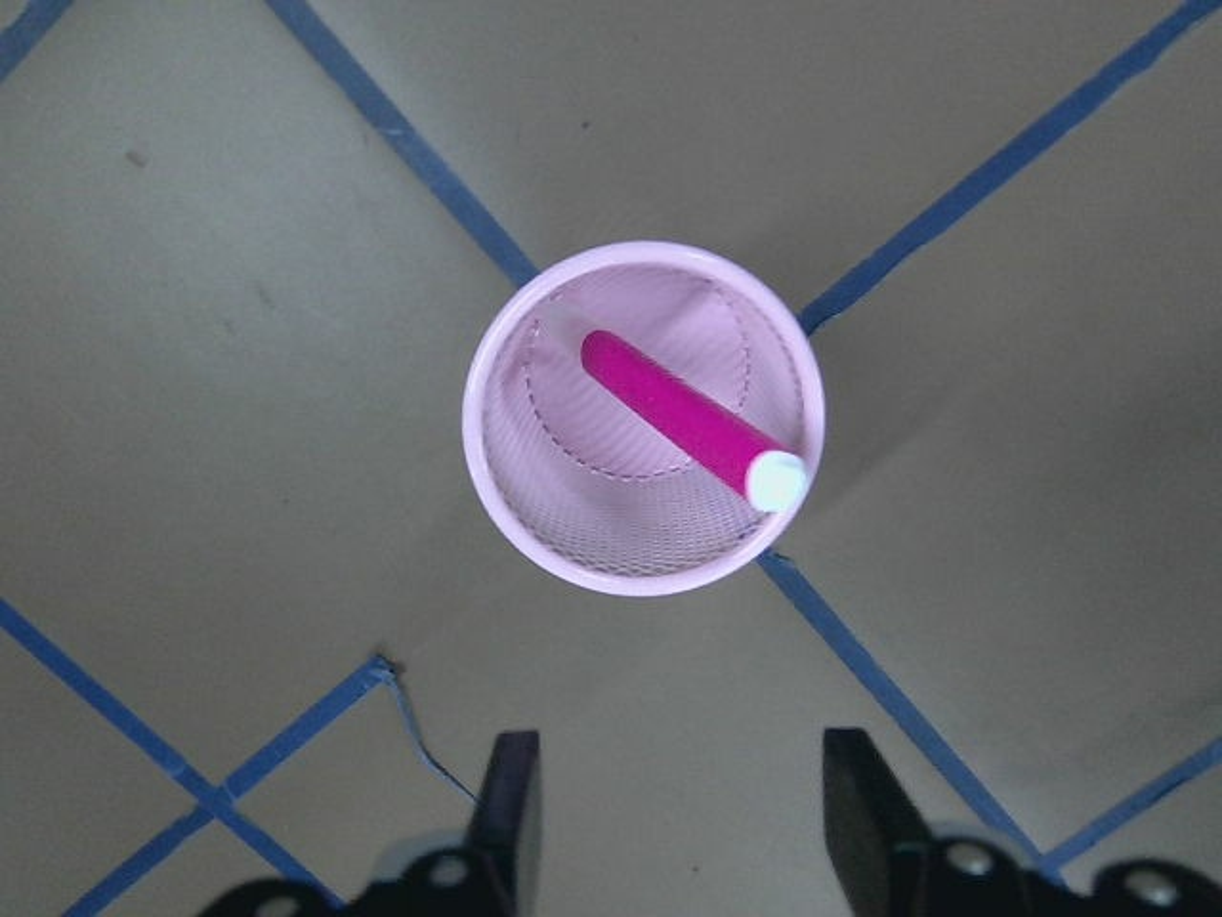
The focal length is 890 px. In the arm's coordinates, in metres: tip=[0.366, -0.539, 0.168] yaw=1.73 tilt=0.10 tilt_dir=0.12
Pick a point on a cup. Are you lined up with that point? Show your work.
Cup: pixel (575, 545)
Spot straight below the gripper: (648, 516)
Error right in the picture ≈ -0.022 m
Error up in the picture ≈ 0.016 m (as if seen from straight overhead; perspective puts the point's pixel below the landing spot)
Picture right, in the arm's axes = (cos(yaw), sin(yaw)) = (cos(1.73), sin(1.73)) = (-0.159, 0.987)
Picture up, in the arm's axes = (-sin(yaw), cos(yaw)) = (-0.987, -0.159)
Move = error right · picture right + error up · picture up = -0.022 · (-0.159, 0.987) + 0.016 · (-0.987, -0.159) = (-0.012, -0.024) m
Target = tip + move = (0.366, -0.539) + (-0.012, -0.024) = (0.354, -0.563) m
Length of the move = √((-0.012)² + (-0.024)²) = 0.027 m
Lined up (within 0.02 m)? 0.027 ≥ 0.02, so no
